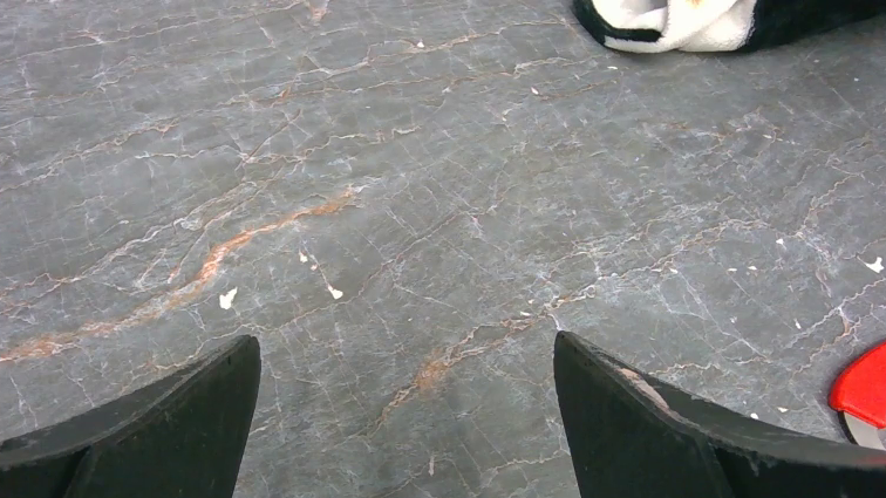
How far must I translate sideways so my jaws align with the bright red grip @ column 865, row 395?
My estimate is 19 cm to the right.
